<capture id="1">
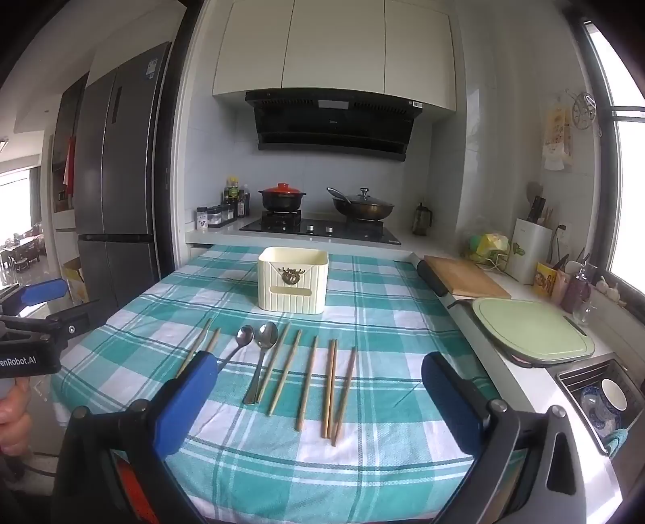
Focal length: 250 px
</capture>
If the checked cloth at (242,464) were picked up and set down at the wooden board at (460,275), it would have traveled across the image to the right.
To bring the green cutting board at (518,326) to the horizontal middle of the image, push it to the left.
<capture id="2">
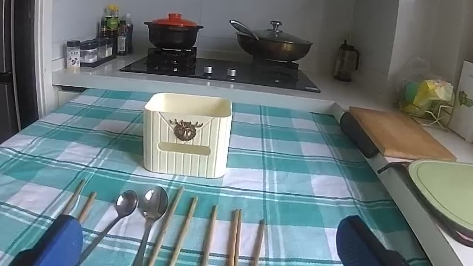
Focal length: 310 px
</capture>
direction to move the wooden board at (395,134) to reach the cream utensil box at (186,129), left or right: left
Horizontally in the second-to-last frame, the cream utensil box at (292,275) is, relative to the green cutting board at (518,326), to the left.
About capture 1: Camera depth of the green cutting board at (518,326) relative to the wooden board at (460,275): closer.
